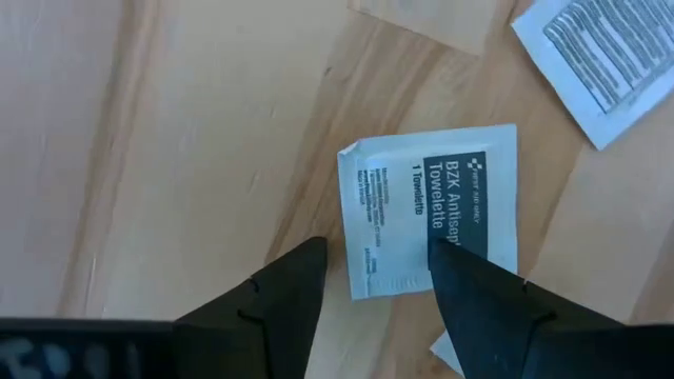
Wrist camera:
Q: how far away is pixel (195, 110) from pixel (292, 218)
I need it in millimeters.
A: 45
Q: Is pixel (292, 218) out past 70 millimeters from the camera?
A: Yep
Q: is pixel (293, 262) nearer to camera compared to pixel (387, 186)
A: Yep
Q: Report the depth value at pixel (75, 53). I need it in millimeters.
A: 100
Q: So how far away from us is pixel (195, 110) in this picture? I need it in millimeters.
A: 104
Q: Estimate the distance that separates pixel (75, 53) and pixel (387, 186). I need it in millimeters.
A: 102
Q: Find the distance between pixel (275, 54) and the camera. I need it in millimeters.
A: 101
